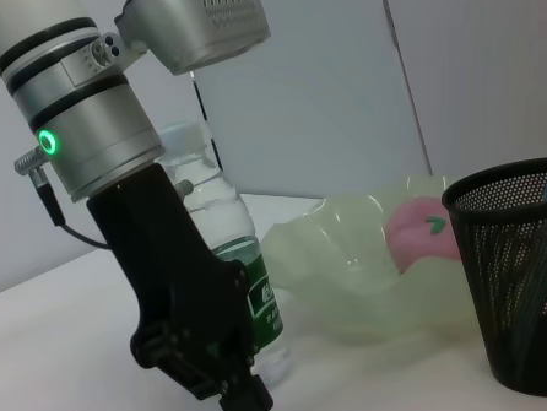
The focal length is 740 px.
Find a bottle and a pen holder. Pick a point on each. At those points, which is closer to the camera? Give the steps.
Bottle: pixel (217, 210), depth ≈ 47.0 cm
Pen holder: pixel (539, 260), depth ≈ 37.3 cm
Compare the depths: 37.3 < 47.0
Closer to the camera: pen holder
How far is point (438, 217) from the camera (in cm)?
57.3
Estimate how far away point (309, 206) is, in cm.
87.5
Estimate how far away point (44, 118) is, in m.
0.354
